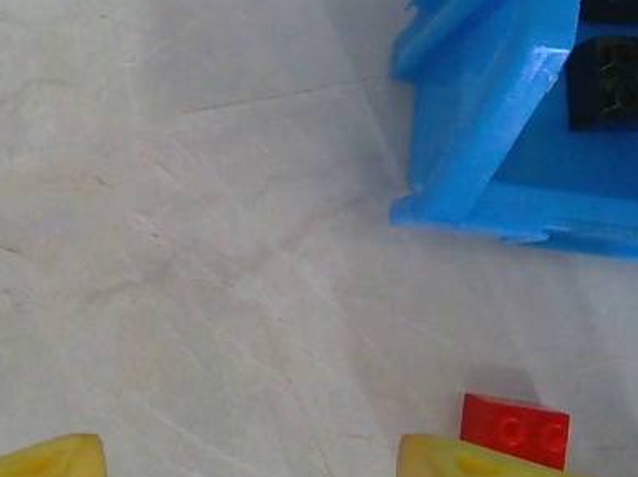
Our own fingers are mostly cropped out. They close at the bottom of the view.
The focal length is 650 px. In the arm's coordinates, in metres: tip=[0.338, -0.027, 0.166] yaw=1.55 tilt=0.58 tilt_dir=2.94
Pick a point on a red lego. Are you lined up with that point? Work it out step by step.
Red lego: pixel (522, 429)
Spot straight below the gripper: (200, 367)
Offset right in the image ≈ 0.111 m
Offset up in the image ≈ -0.021 m
Image right, in the arm's axes = (cos(yaw), sin(yaw)) = (cos(1.55), sin(1.55)) = (0.021, 1.000)
Image up, in the arm's axes = (-sin(yaw), cos(yaw)) = (-1.000, 0.021)
Move = offset right * image right + offset up * image up = 0.111 * (0.021, 1.000) + (-0.021) * (-1.000, 0.021) = (0.023, 0.111) m
Target = tip + move = (0.338, -0.027) + (0.023, 0.111) = (0.361, 0.084) m
Distance to move = sqrt(0.023^2 + 0.111^2) = 0.113 m
Lined up (within 0.02 m)? 0.113 >= 0.02, so no
